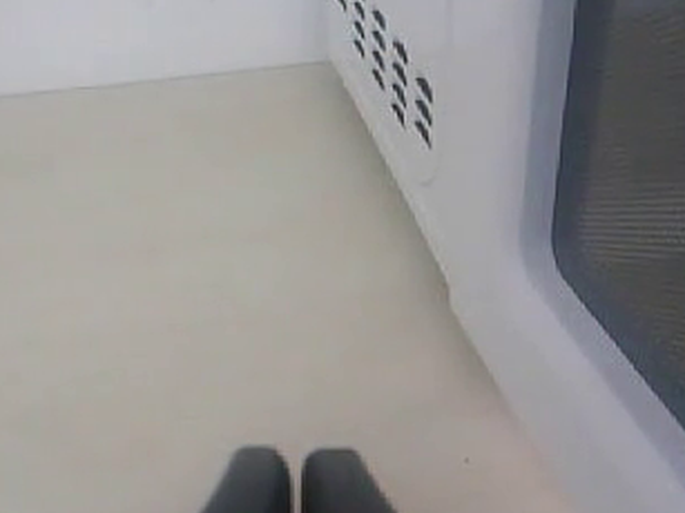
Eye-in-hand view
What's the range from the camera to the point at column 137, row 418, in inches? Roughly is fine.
17 inches from the camera.
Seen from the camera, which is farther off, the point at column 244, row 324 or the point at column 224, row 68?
Probably the point at column 224, row 68.
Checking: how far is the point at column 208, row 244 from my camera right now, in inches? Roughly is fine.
It's 21 inches away.
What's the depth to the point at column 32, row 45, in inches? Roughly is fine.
It's 26 inches away.
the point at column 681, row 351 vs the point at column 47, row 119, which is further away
It would be the point at column 47, row 119.
